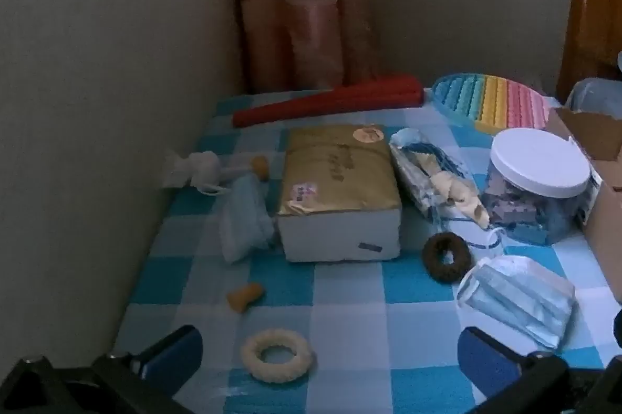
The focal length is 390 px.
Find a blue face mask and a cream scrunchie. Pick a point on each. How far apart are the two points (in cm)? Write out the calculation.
Blue face mask: at (508, 288), depth: about 25.2 cm
Cream scrunchie: at (275, 373), depth: about 24.2 cm
Offset across the image: about 16.8 cm
Depth offset = 25.2 - 24.2 = 1.0 cm
Straight-line distance = sqrt(offset across the image^2 + depth offset^2) = sqrt(16.8^2 + 1.0^2) = 16.8 cm
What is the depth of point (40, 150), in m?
0.20
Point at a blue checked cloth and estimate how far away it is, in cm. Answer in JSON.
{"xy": [380, 328], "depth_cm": 27.5}
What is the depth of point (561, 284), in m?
0.26
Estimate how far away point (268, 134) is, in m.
0.49
